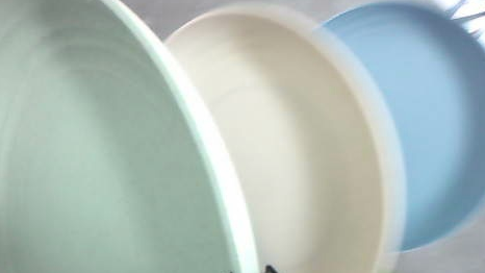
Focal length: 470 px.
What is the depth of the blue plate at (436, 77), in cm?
36.1
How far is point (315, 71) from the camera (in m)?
0.230
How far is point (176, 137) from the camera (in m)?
0.143
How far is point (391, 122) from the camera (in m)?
0.388
